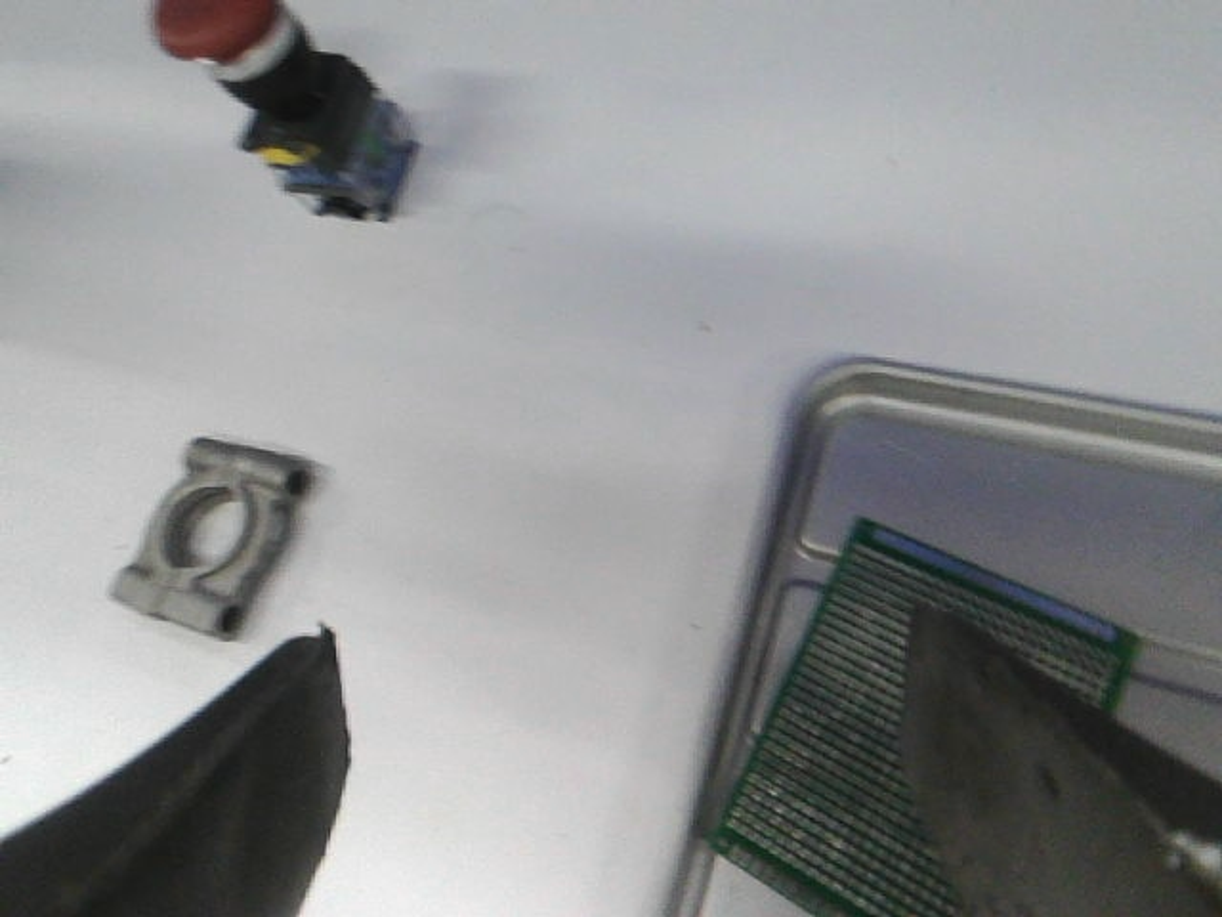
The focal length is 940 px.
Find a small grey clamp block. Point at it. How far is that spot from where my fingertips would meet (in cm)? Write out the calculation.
Where the fingertips would meet: at (629, 695), depth: about 11.7 cm
Small grey clamp block: at (167, 583), depth: about 25.9 cm
Forward = object depth - fingertip depth = 25.9 - 11.7 = 14.2 cm
Right of the fingertips: about -12.3 cm
Down from the fingertips: about 0.8 cm
Total distance = sqrt(forward^2 + right^2 + down^2) = sqrt(14.2^2 + (-12.3)^2 + 0.8^2) = 18.8 cm
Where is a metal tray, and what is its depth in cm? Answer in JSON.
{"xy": [1083, 497], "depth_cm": 21.0}
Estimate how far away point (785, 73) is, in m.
0.286
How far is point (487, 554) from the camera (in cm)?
24.8
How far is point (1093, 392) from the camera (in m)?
0.221
